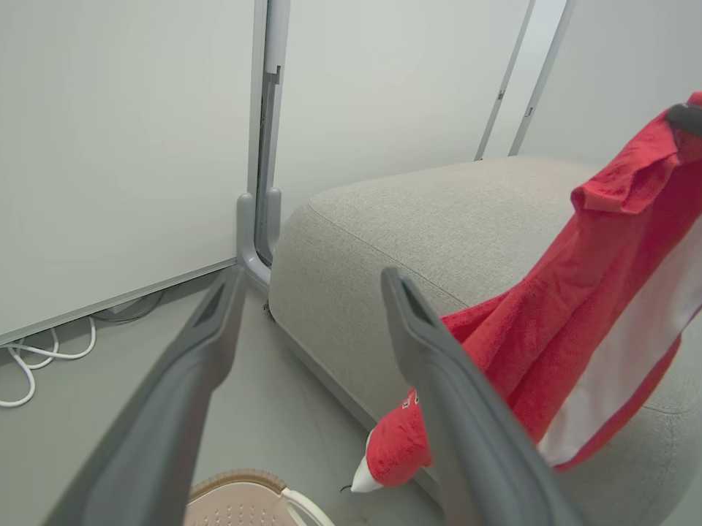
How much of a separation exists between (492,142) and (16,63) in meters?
1.60

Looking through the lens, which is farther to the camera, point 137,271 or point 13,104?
point 137,271

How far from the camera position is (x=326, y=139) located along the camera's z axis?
0.88 metres

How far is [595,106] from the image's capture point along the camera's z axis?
4.174ft

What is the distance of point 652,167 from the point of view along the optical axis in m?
0.17

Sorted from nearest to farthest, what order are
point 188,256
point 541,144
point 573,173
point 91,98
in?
point 91,98 < point 188,256 < point 573,173 < point 541,144

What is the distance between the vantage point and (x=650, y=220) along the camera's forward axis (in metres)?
0.20

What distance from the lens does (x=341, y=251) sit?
0.49 meters

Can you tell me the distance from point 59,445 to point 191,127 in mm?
551

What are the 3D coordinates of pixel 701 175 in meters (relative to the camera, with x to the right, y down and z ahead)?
(0.176, -0.044, 0.182)

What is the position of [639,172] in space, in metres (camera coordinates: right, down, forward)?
(0.136, -0.043, 0.173)

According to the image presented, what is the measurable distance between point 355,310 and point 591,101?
1.33 meters

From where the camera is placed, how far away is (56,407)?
1.759ft

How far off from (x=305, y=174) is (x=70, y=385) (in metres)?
0.65

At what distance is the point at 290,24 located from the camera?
65.5 cm

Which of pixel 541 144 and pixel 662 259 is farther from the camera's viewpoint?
pixel 541 144

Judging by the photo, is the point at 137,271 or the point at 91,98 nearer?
the point at 91,98

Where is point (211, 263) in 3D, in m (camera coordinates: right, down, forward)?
(-0.317, 0.000, 0.795)

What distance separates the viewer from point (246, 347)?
718 mm

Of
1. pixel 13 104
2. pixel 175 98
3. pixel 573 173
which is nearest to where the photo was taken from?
pixel 13 104

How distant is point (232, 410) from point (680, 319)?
0.59 meters

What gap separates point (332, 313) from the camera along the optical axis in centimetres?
50.5

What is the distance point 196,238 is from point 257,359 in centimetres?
28.3
